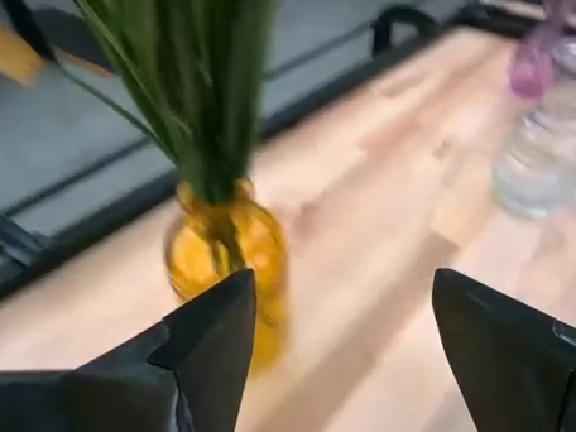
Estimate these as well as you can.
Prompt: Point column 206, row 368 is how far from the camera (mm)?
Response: 70

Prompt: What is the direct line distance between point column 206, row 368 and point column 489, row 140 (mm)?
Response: 444

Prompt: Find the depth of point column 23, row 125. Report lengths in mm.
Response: 2198

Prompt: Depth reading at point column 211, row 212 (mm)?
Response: 187

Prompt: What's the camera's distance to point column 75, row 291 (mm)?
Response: 307

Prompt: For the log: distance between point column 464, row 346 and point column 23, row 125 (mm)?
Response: 2597

